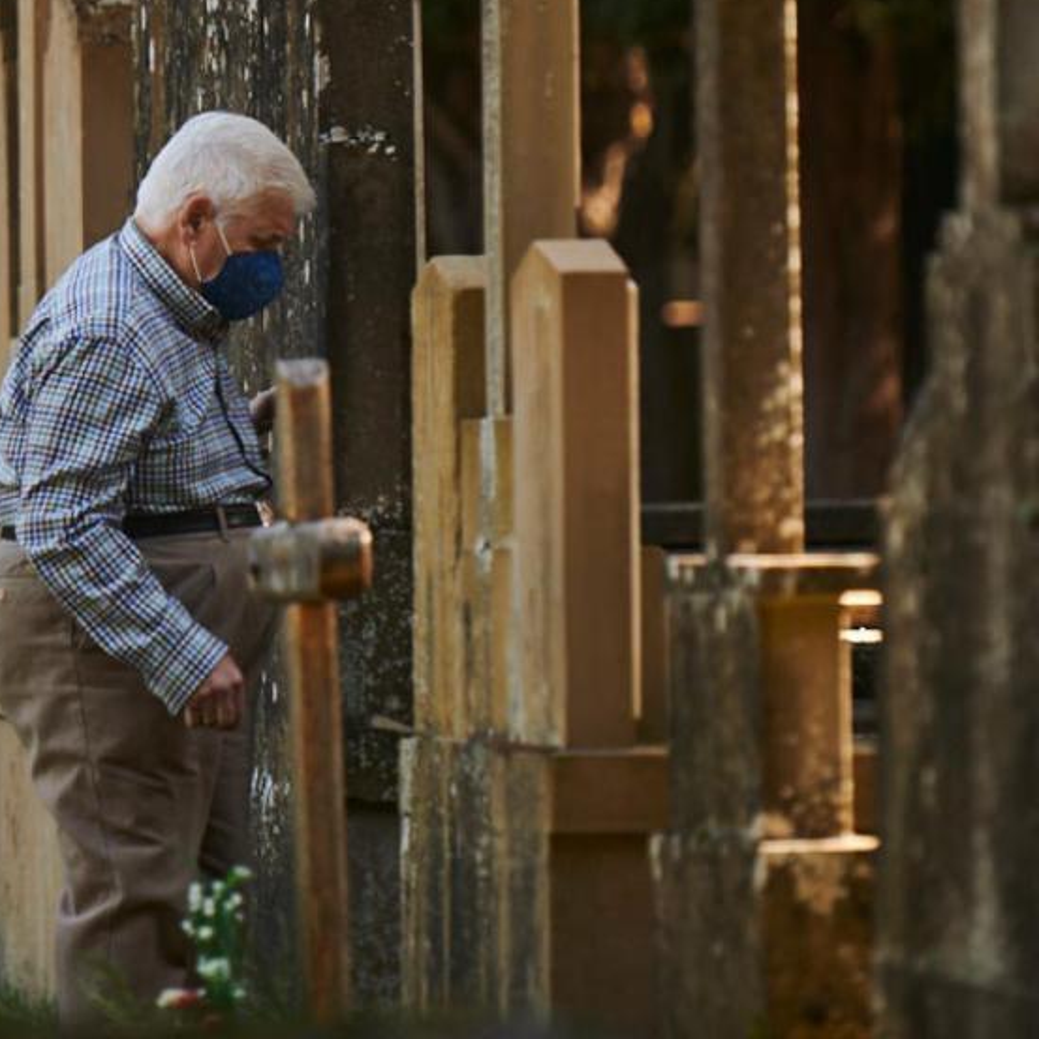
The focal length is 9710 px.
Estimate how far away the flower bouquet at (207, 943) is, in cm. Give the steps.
Edge pixels: (243, 866), (195, 1022)
Physical span: about 23.3 cm
Span in pixels = sqrt((243 - 195)^2 + (1022 - 866)^2) = 163 px
Depth = focal length * physical span / span in pixels = 9710 * 23.3 / 163 = 1388.0 cm
